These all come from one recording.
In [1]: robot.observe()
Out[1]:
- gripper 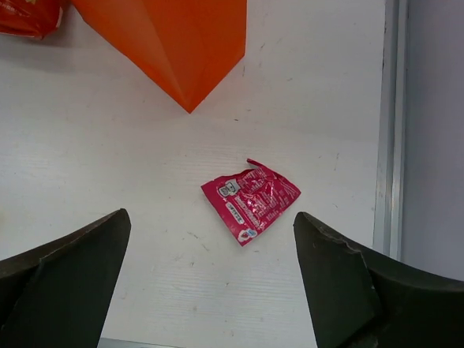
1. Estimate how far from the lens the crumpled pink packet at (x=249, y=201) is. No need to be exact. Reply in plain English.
The camera is 39 cm from the crumpled pink packet at (x=249, y=201).
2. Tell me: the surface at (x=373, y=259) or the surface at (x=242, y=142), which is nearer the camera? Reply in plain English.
The surface at (x=373, y=259) is closer.
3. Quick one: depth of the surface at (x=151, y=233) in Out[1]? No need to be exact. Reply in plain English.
I'd say 40 cm.
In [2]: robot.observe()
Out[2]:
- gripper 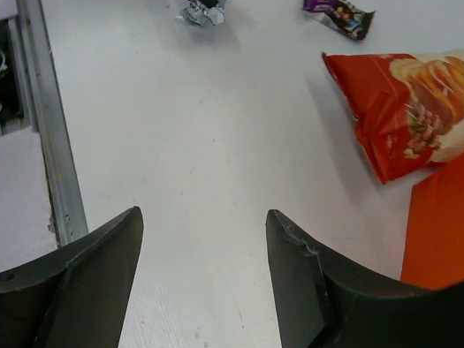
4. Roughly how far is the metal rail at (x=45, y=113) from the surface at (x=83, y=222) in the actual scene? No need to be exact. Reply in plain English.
19 cm
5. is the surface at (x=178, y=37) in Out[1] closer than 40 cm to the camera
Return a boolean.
True
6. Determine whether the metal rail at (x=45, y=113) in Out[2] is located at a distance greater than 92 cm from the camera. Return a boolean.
False
